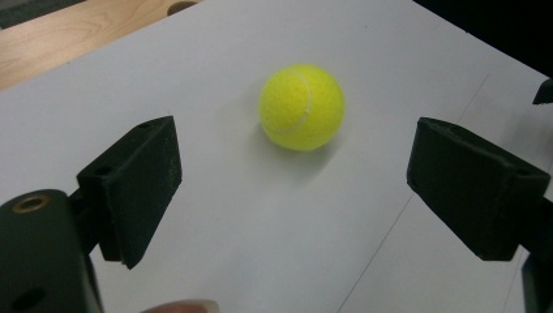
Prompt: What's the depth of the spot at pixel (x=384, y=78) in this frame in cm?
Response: roughly 30.5cm

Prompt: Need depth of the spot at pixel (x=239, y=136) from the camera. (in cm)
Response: roughly 23.8cm

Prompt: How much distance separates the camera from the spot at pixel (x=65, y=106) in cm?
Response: roughly 22.7cm

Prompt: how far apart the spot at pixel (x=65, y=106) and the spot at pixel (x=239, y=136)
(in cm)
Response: roughly 14.2cm

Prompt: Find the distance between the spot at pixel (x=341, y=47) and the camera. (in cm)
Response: roughly 32.0cm

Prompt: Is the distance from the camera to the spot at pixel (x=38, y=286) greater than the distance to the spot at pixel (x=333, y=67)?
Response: no

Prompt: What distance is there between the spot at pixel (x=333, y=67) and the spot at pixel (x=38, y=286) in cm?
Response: roughly 29.8cm

